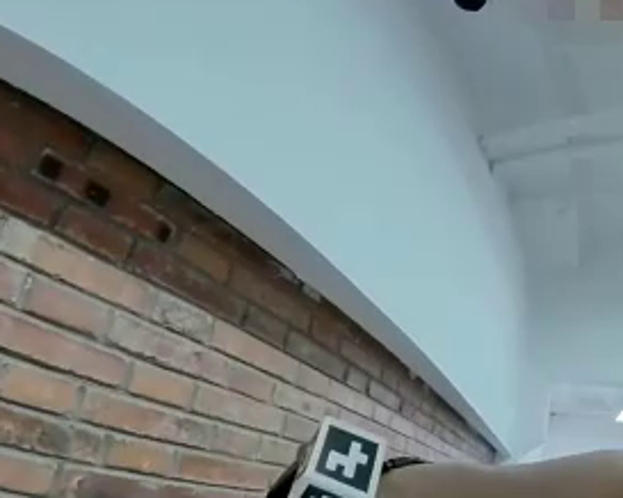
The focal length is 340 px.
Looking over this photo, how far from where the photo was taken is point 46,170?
1.327ft

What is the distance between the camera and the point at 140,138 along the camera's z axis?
1.412 feet

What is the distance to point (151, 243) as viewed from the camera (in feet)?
1.659

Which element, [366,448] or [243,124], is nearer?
[366,448]

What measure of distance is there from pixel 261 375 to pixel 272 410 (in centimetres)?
7.8

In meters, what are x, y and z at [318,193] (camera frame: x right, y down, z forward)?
(0.012, -0.097, 0.631)

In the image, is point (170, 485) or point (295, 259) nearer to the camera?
point (170, 485)

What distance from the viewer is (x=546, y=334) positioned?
2742 millimetres

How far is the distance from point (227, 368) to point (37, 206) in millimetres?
396

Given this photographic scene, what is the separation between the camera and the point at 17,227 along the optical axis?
357 mm

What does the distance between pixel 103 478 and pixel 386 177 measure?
0.846 metres

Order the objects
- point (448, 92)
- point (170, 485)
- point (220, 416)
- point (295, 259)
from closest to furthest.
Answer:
point (170, 485) < point (220, 416) < point (295, 259) < point (448, 92)

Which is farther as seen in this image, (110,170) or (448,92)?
(448,92)

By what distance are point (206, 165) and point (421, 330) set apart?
0.687 metres

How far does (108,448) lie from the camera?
366 millimetres

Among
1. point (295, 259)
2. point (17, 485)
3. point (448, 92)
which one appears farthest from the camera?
point (448, 92)

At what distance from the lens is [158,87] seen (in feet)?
1.366

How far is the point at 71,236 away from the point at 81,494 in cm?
36.8

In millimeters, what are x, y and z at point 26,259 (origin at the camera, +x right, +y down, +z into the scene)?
(-355, -12, 356)

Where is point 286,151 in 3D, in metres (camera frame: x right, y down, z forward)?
(-0.037, -0.157, 0.584)

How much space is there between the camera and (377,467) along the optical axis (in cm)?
26.5

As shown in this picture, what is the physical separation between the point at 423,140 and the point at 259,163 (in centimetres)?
78.7

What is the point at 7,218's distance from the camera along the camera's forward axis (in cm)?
35.0
